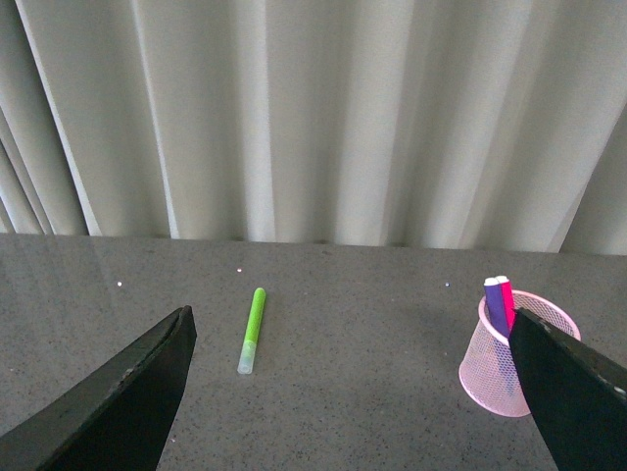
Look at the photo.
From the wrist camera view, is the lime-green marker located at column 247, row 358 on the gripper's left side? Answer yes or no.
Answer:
Yes
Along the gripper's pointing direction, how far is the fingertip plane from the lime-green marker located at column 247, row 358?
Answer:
0.235 metres ahead.
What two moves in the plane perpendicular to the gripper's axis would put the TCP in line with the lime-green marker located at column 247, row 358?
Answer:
Move 0.082 metres left and 0.262 metres down.
